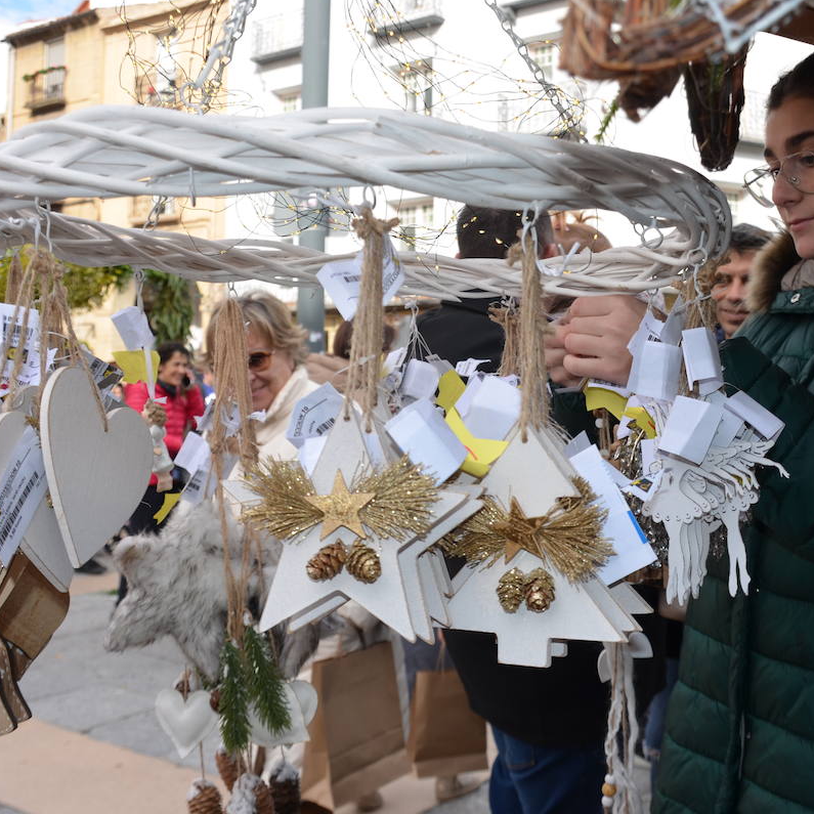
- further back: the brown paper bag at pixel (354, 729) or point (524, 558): The brown paper bag at pixel (354, 729)
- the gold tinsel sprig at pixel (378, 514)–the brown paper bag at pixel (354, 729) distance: 1277 millimetres
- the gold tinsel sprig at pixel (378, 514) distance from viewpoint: 793 millimetres
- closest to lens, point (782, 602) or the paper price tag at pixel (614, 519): The paper price tag at pixel (614, 519)
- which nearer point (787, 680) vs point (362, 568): Point (362, 568)
